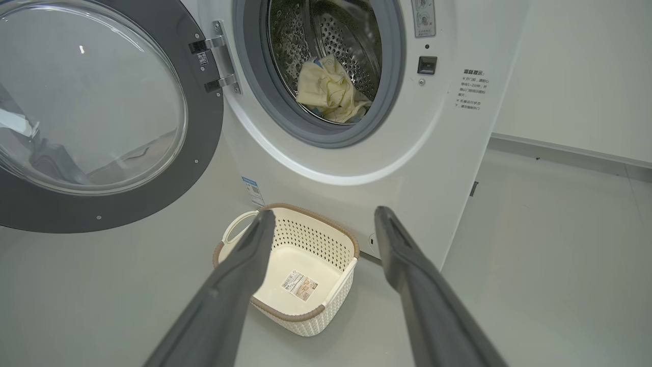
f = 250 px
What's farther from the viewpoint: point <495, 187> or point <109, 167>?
Point <495, 187>
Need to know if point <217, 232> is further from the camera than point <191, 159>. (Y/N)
Y
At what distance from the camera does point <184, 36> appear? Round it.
~43 cm
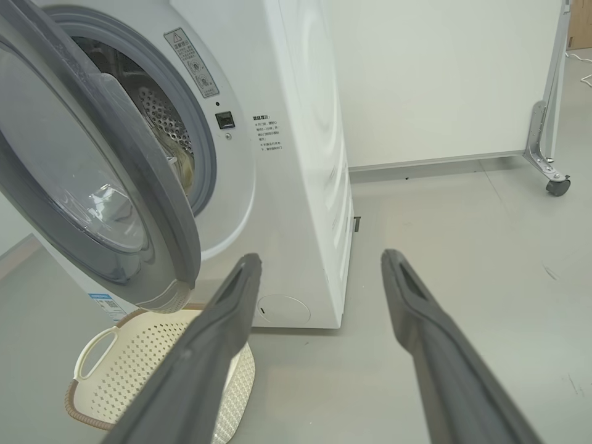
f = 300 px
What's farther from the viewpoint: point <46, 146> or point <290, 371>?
Point <290, 371>
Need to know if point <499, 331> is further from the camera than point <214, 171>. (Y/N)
Y
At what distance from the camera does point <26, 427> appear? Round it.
~66 cm
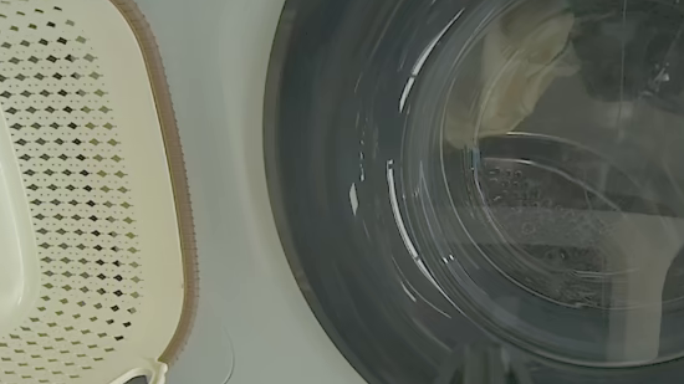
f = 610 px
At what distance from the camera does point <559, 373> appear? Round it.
~43 cm
